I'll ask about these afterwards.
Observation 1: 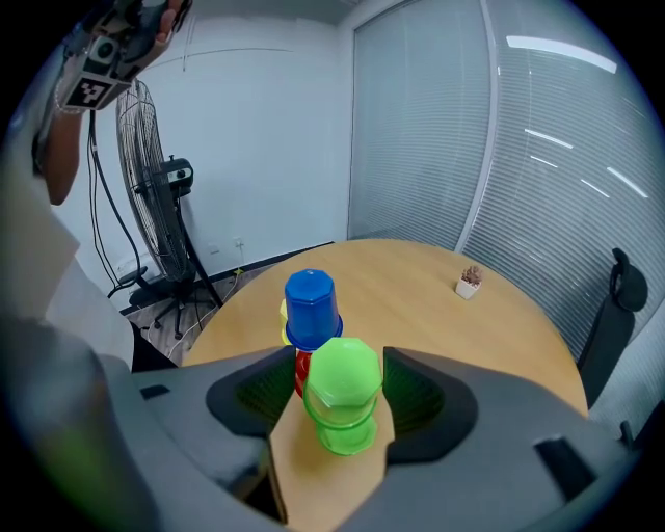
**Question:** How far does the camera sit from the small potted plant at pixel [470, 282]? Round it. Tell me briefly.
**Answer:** I'd say 33 cm.

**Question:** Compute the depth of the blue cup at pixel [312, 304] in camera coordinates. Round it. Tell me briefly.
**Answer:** Looks like 14 cm.

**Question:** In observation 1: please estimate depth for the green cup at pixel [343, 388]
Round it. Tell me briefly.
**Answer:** The depth is 9 cm.

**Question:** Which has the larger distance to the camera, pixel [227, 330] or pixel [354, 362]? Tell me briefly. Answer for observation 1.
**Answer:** Pixel [227, 330] is more distant.

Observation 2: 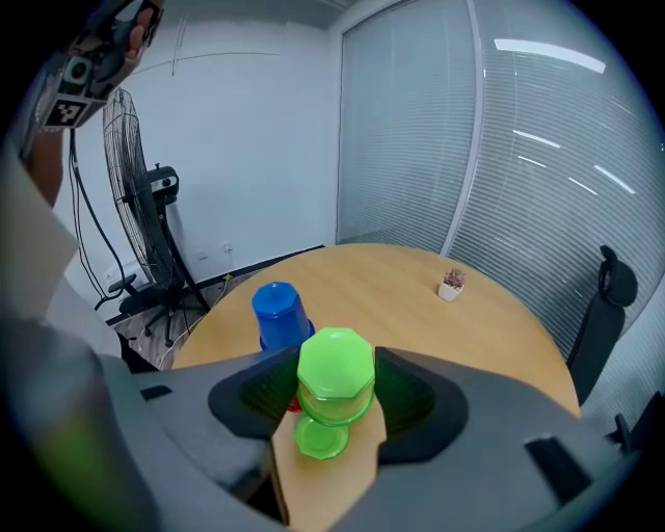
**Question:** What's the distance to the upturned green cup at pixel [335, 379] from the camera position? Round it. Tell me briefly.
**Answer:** Maybe 8 cm.

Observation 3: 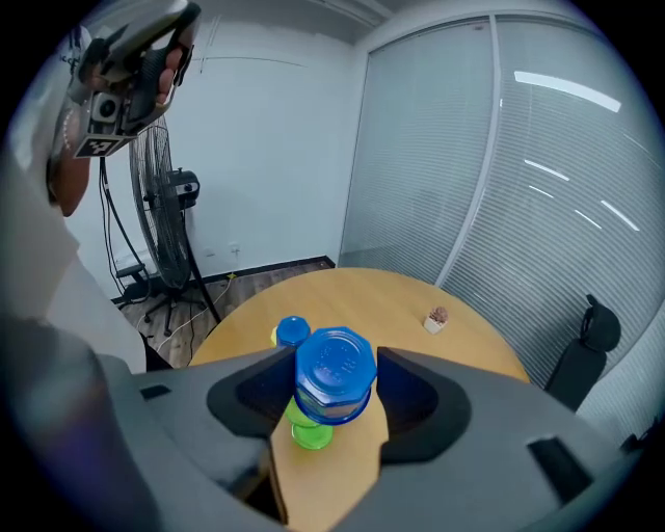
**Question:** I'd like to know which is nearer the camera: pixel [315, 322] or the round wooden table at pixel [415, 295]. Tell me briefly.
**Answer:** It looks like pixel [315, 322] is nearer.

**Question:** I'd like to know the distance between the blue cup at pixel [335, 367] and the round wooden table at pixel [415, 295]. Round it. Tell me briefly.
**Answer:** Looks like 58 cm.

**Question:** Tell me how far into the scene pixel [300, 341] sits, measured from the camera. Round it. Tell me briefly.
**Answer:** Roughly 20 cm.

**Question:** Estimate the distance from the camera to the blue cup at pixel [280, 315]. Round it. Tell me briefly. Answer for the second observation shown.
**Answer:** Around 14 cm.

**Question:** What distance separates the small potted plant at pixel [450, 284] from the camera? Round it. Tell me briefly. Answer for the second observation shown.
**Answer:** I'd say 35 cm.

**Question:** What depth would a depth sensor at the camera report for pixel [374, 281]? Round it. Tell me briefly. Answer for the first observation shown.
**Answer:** I'd estimate 41 cm.

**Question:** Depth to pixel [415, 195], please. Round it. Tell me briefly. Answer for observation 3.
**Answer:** It's 90 cm away.

